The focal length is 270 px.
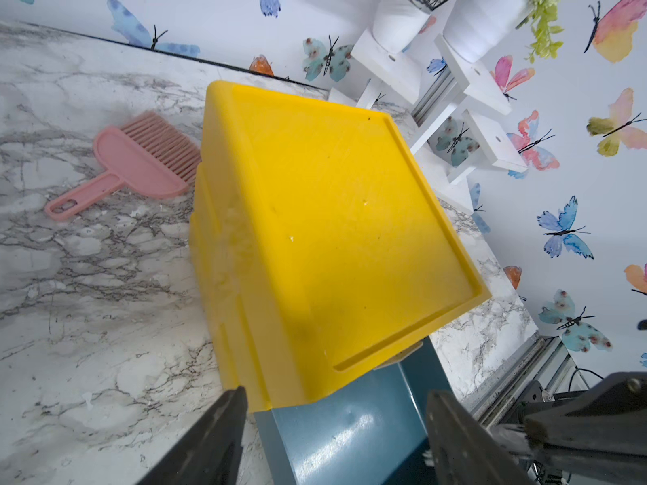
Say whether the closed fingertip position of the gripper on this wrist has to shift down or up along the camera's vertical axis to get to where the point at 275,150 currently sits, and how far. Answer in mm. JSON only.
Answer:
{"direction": "up", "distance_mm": 110}

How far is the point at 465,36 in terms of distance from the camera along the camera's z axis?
1.660 feet

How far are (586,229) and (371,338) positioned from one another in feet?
2.450

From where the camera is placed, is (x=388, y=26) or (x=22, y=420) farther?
(x=388, y=26)

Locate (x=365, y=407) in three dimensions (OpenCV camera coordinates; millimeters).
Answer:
(47, 167, 290)

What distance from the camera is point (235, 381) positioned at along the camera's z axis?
24.8cm

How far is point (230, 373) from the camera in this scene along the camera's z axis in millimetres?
257

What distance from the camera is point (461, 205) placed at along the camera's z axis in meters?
0.713

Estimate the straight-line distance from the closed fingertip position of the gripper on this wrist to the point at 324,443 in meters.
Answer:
0.209

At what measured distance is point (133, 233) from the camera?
0.335 m

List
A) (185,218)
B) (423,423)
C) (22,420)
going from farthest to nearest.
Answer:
1. (185,218)
2. (423,423)
3. (22,420)

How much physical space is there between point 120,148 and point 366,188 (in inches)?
13.49

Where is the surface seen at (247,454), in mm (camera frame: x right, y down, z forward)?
(-79, 208, 285)

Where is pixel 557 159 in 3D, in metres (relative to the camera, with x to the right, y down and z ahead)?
(0.565, -0.189, 0.634)

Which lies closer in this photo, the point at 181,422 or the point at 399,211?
the point at 399,211

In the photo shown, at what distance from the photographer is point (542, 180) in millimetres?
661

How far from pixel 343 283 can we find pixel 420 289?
0.066m

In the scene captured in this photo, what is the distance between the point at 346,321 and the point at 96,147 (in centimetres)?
39.1

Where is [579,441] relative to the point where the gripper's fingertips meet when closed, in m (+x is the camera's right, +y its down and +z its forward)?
(0.110, 0.031, 0.020)

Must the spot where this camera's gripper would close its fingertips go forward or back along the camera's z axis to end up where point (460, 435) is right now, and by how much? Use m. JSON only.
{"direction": "back", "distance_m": 0.026}

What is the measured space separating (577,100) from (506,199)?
24.5cm

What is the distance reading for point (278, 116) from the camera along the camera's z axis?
203 millimetres

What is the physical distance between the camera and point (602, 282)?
23.54 inches

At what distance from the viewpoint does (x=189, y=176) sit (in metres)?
0.396

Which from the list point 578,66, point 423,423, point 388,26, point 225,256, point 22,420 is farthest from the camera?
point 578,66

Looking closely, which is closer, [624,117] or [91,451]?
[91,451]

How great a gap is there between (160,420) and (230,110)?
276 millimetres
